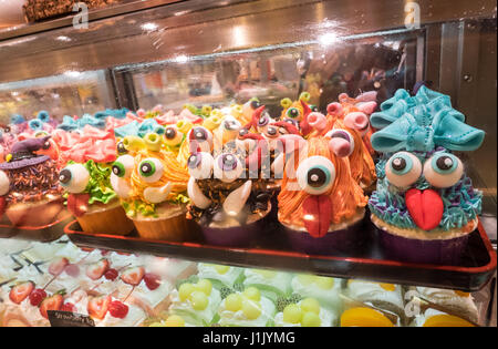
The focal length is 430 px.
<question>I need the length of the monster cupcake at (424, 182).
A. 0.11 meters B. 0.20 meters C. 0.06 meters</question>
<answer>A.</answer>
<question>Is the orange frosted monster cupcake at (321, 199) more than 0.2 meters in width?
A. Yes B. No</question>
<answer>B.</answer>
<question>What does the fondant eyeball at (315, 175) measure across? No need to be exact.</question>
<answer>0.03 meters</answer>
<question>What length does the white fondant teeth at (237, 198) have?
A. 0.03 meters B. 0.05 meters</question>
<answer>A.</answer>
<question>Find the distance between the fondant eyeball at (315, 175) and the camera.
A. 0.59 meters B. 0.29 meters C. 0.14 meters D. 0.07 meters</question>
<answer>B.</answer>
<question>I need the actual distance from the purple cupcake liner at (423, 249) to the white fondant teeth at (237, 198), not the on-screen one.
A. 0.06 meters B. 0.14 meters</question>
<answer>B.</answer>
